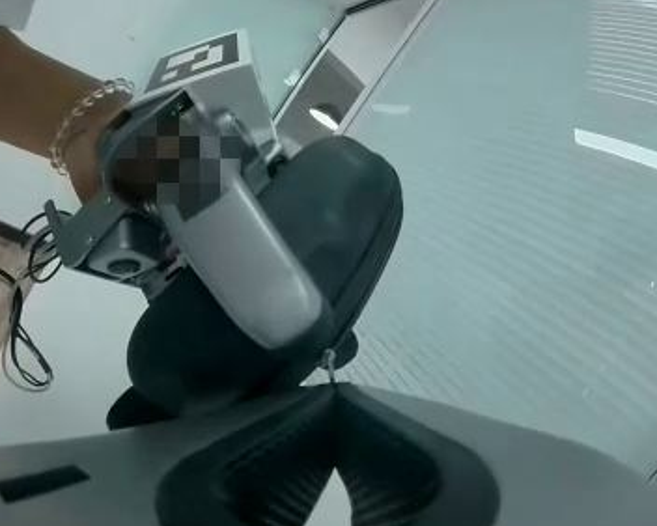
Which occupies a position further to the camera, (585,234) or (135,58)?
(135,58)

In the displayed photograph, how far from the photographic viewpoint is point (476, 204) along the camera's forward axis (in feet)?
1.753

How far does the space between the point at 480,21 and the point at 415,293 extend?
86.8 cm

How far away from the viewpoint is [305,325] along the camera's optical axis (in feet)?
0.276

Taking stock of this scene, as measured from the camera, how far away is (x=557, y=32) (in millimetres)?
455

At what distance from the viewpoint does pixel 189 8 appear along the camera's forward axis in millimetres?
1120

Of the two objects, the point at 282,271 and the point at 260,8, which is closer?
the point at 282,271

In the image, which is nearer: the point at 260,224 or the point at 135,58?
the point at 260,224

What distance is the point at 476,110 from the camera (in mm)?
588

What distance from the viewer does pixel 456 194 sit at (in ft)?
1.889

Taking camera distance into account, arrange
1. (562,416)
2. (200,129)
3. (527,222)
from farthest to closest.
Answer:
(527,222)
(562,416)
(200,129)

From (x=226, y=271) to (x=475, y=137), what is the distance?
680 mm

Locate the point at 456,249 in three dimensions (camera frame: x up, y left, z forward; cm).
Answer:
(2.7, -26.0, 54.4)

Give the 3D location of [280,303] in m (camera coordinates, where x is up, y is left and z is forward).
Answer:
(-0.012, 0.014, 0.085)

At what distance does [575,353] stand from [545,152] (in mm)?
375

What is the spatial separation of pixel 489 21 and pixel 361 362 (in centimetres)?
104.3

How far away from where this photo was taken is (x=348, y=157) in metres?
0.121

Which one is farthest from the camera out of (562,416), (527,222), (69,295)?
(69,295)

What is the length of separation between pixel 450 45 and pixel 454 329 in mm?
844

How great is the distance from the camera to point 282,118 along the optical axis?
1789mm

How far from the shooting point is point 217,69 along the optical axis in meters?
0.116

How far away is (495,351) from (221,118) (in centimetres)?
51.0

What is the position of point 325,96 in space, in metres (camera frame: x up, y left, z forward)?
(1.218, 0.023, 1.867)
